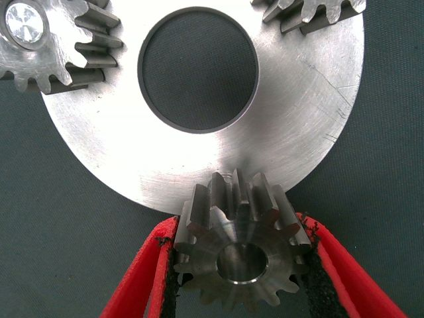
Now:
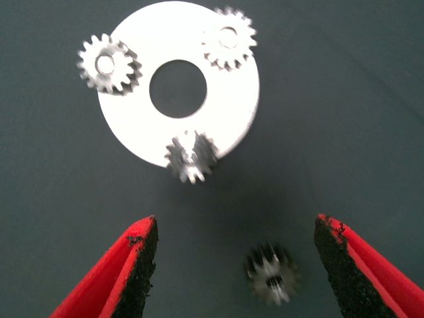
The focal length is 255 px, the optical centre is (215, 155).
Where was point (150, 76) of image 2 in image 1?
[139, 47]
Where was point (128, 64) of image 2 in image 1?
[80, 20]
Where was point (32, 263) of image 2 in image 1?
out of view
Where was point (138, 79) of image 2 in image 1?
[117, 54]
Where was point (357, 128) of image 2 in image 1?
out of view
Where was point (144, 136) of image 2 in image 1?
[136, 164]
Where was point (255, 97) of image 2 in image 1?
[352, 85]
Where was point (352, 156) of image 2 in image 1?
out of view
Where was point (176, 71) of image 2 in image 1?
[191, 33]
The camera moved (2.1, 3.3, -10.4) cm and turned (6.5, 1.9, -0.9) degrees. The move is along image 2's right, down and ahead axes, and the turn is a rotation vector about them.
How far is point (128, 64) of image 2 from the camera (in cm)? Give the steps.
Same point in image 1: (80, 20)
Lens distortion: small
Without the rotation = (80, 20) rotated by (-6.5, -1.9, 0.9) degrees = (78, 51)
Parallax in x = 78 - 128 = -50 px
Pixels from centre = 78 - 215 = -137 px
Depth = (focal length * move right - pixels from centre * move ahead) / parallax = (255 * 2.1 - (-137) * (-10.4)) / (-50) = (535.5 - 1424.8) / (-50) = -889.3 / (-50) = 17.8 cm
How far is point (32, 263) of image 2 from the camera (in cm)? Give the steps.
Same point in image 1: out of view, so can't triangulate
Depth: about 24.7 cm
